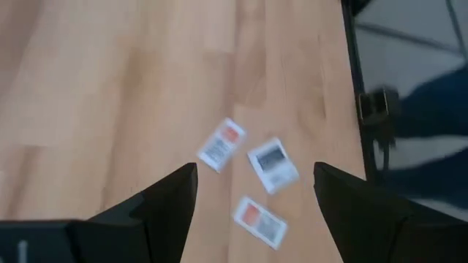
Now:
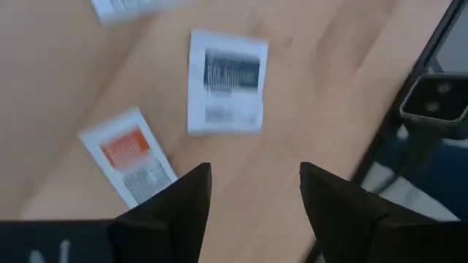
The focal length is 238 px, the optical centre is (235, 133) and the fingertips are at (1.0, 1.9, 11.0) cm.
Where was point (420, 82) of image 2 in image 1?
[361, 100]
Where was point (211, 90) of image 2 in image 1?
[267, 171]
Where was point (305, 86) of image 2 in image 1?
[305, 142]
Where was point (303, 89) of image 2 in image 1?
[305, 144]
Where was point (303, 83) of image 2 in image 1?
[303, 142]
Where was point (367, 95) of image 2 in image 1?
[339, 124]
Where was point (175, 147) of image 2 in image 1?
[268, 203]
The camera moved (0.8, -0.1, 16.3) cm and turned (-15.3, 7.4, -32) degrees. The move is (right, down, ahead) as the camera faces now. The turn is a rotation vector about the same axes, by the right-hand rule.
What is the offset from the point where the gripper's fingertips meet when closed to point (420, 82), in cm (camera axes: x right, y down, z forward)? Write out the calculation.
Match in image 1: (361, 100)
Lens distortion: small
Corrected for the turn = (361, 100) rotated by (15.3, -7.4, 32) degrees = (344, 103)
Disparity in x = 344 - 420 = -76 px
Pixels from centre = 344 - 235 = 109 px
Depth = (focal length * move right - pixels from centre * move ahead) / disparity = (238 * 0.8 - 109 * 16.3) / (-76) = (190.4 - 1776.7) / (-76) = -1586.3 / (-76) = 20.9 cm
Right of the camera: about 16.4 cm
Down from the camera: about -4.6 cm
Offset = (right, down, depth) - fingertips = (16.4, -4.6, 20.9) - (1.0, 1.9, 11.0) = (15.4, -6.5, 9.9) cm
Is that point where the fingertips would close? no
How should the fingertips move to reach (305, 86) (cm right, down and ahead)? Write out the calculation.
Match in image 1: (305, 142)
Lens distortion: small
Corrected for the turn = (305, 142) rotated by (15.3, -7.4, 32) degrees = (277, 109)
Disparity in x = 277 - 305 = -28 px
Pixels from centre = 277 - 235 = 42 px
Depth = (focal length * move right - pixels from centre * move ahead) / disparity = (238 * 0.8 - 42 * 16.3) / (-28) = (190.4 - 684.6) / (-28) = -494.2 / (-28) = 17.6 cm
Right of the camera = (x - centre x) * depth / focal length = (305 - 235) * 17.6 / 238 = 5.2 cm
Down from the camera = (y - centre y) * depth / focal length = (86 - 133) * 17.6 / 238 = -3.5 cm
Offset = (right, down, depth) - fingertips = (5.2, -3.5, 17.6) - (1.0, 1.9, 11.0) = (4.2, -5.4, 6.6) cm
Is that point where the fingertips would close? no
